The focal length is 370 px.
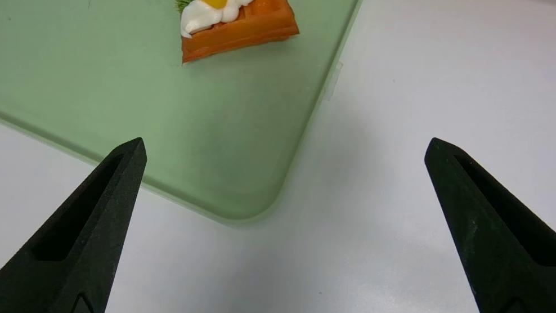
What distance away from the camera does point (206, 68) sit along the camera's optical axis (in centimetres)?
28.5

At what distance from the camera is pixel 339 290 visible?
24.4 centimetres

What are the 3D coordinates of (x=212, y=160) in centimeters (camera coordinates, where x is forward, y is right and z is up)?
(27.0, -4.9, -0.3)

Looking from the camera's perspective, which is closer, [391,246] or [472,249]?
[472,249]

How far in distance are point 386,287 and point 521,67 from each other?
0.580 ft

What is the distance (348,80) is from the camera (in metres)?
0.273

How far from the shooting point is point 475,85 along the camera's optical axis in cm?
26.3

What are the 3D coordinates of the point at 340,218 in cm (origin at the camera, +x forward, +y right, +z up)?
(25.3, 4.2, -4.3)

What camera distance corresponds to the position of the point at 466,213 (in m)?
0.093

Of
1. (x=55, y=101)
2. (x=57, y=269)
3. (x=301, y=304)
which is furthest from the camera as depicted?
(x=55, y=101)

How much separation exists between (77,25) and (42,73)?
0.051 meters

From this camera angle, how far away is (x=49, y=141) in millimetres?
285

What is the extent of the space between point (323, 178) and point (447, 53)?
0.126 meters

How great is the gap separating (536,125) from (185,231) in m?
0.251

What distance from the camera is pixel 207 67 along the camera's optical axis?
11.21 inches

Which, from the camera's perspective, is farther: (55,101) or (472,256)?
(55,101)

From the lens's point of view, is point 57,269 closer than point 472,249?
Yes

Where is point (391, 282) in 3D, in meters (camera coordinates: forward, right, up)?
(0.242, 0.074, -0.083)

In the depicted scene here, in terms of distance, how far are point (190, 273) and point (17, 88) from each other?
22.0 centimetres

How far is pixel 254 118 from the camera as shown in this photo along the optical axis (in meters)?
0.273

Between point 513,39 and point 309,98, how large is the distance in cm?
14.7

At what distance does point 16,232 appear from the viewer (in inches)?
10.84

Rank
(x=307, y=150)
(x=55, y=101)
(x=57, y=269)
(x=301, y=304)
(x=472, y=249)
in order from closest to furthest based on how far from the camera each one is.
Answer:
(x=57, y=269) → (x=472, y=249) → (x=301, y=304) → (x=307, y=150) → (x=55, y=101)
